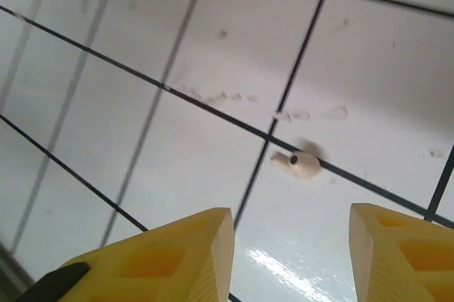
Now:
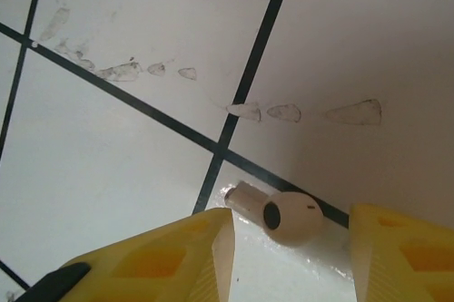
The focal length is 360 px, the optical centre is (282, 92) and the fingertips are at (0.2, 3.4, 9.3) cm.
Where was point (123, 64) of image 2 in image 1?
[217, 95]
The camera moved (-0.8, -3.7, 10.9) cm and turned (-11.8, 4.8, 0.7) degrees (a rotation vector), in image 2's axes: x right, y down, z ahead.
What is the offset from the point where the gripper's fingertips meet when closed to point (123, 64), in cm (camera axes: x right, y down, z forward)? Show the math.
Match in image 1: (217, 95)
Lens distortion: small
Without the rotation = (217, 95) rotated by (11.8, -4.8, -0.7) degrees = (183, 20)
Parallax in x = 183 - 123 = 60 px
Pixels from centre = 183 - 282 = -99 px
Depth = (focal length * move right - pixels from centre * move ahead) / parallax = (360 * (-0.8) - (-99) * 10.9) / 60 = (-288 - (-1079.1)) / 60 = 791.1 / 60 = 13.2 cm
Right of the camera = (x - centre x) * depth / focal length = (123 - 282) * 13.2 / 360 = -5.8 cm
Down from the camera = (y - centre y) * depth / focal length = (64 - 92) * 13.2 / 360 = -1.0 cm
Offset = (right, down, depth) - fingertips = (-5.8, -1.0, 13.2) - (0.2, 3.4, 9.3) = (-6.0, -4.4, 3.9) cm
Between the fingers? no
